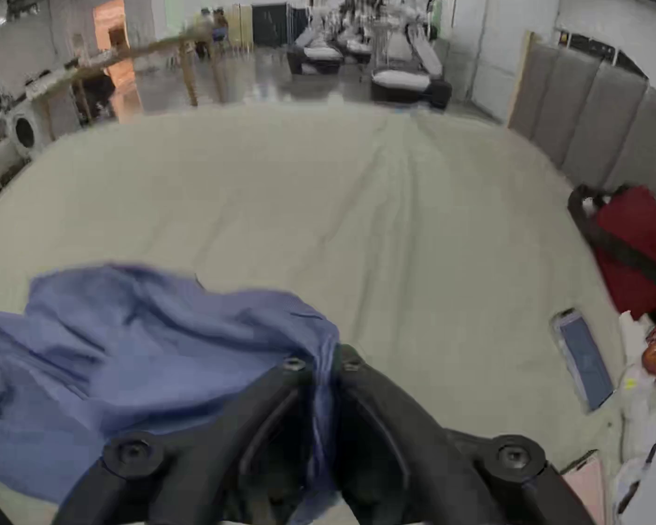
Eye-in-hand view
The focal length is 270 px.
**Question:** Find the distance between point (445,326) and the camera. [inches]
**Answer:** 10.4

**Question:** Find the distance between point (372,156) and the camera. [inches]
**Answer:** 19.6

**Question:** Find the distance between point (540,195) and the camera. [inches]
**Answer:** 17.2

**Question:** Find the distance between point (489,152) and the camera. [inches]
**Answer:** 21.9

